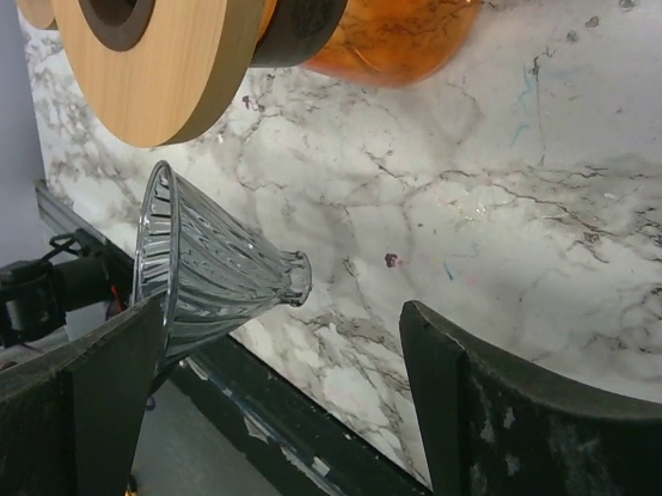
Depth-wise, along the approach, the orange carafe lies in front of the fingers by 14.5 centimeters.
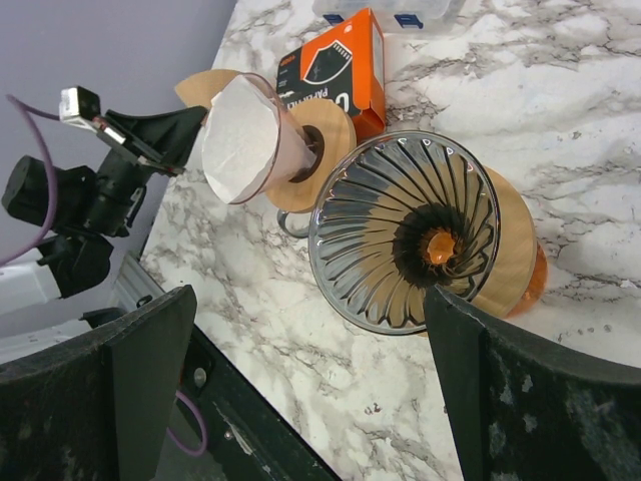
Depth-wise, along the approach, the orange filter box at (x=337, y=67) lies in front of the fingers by 37.7 centimeters.
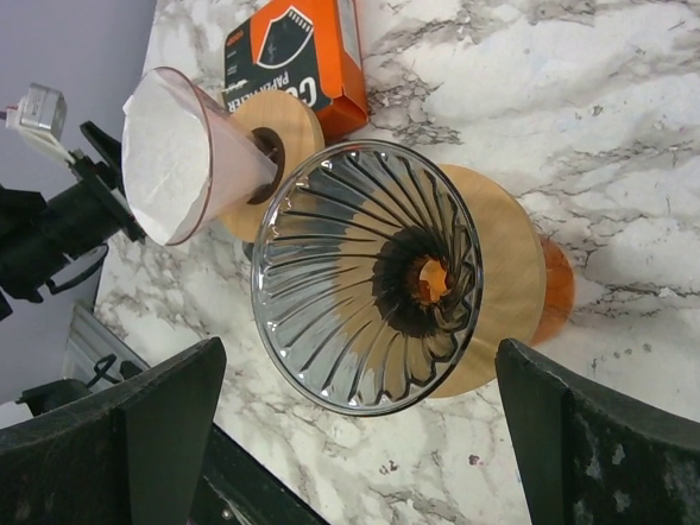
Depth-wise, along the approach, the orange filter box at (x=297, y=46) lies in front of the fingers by 35.6 centimeters.
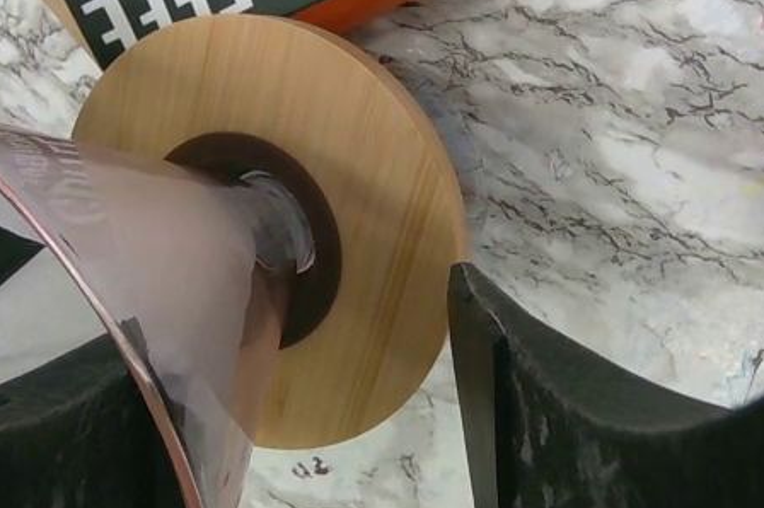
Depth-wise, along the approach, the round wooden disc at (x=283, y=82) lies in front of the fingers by 4.4 centimeters.
